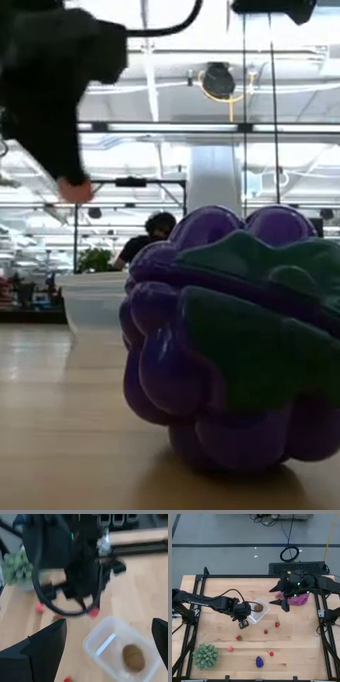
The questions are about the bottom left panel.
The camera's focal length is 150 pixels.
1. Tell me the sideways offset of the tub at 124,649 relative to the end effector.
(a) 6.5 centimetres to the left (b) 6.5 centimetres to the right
b
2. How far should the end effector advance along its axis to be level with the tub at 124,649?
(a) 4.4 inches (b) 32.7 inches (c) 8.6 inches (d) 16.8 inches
c
